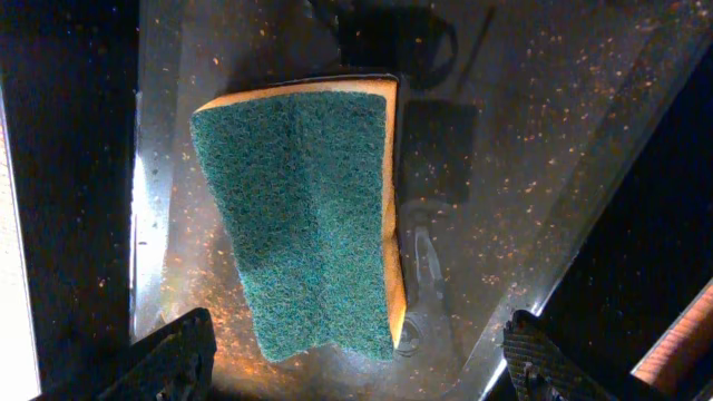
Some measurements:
<question>How wide is the green sponge where the fingers would close on it? Report lengths in centimeters. Write numbers in words.</question>
<answer>five centimetres</answer>
<question>What's the camera depth reading for the green sponge? Report lengths in centimeters. Write numbers in words.</question>
<answer>ten centimetres</answer>
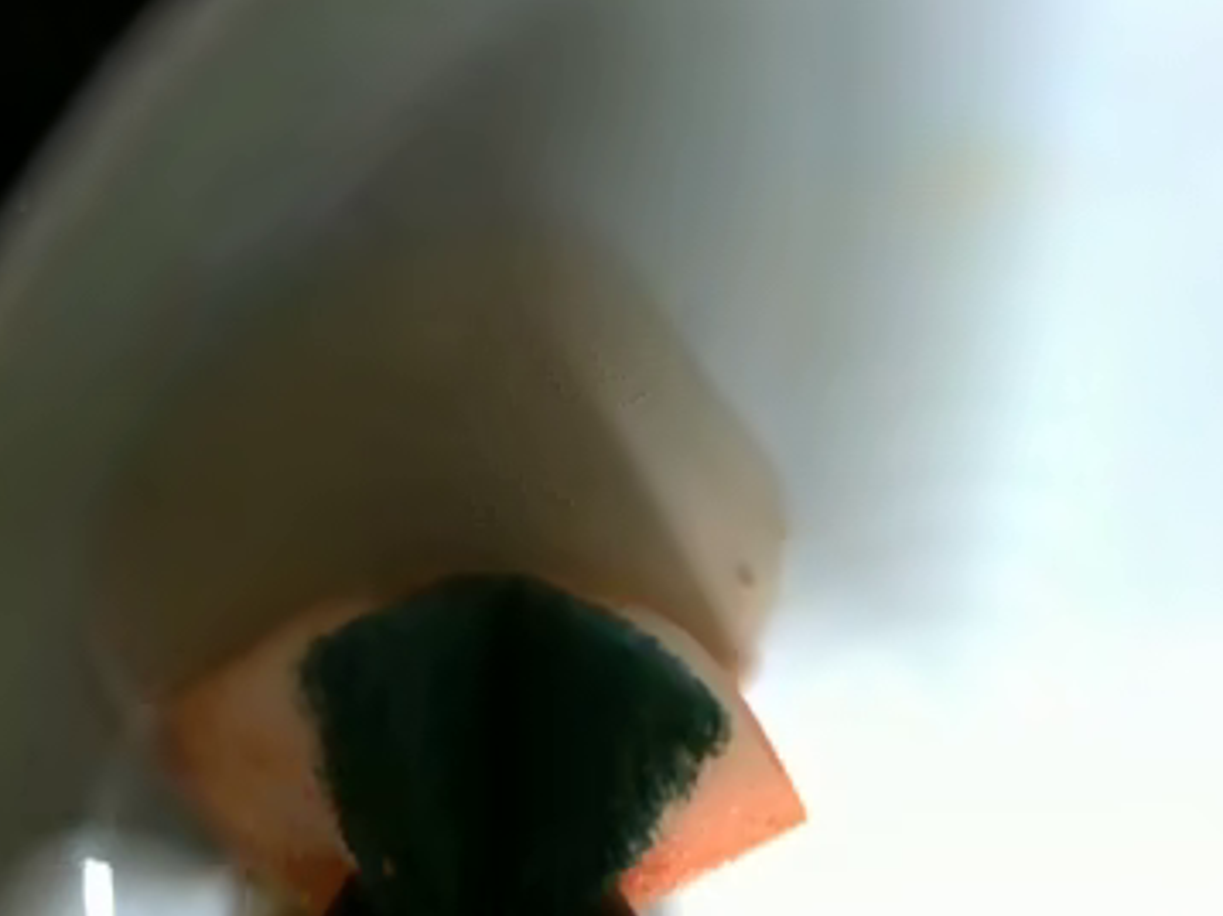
<question>What's the camera depth reading for the green sponge seen at <520, 726>? Report lengths in centimeters. Write numbers in words.</question>
<answer>nine centimetres</answer>
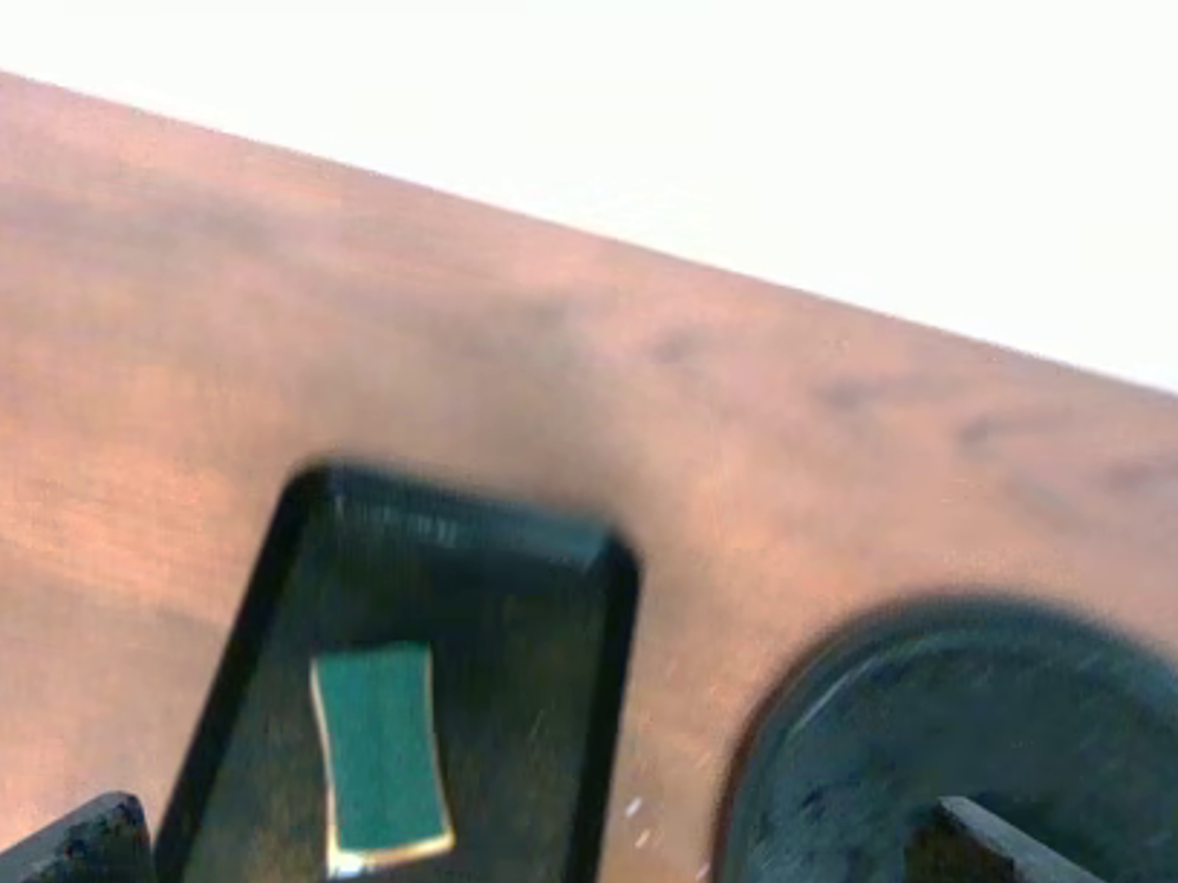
<question>What's the camera depth reading for the green sponge? Report lengths in centimeters. Write numbers in words.</question>
<answer>forty-three centimetres</answer>
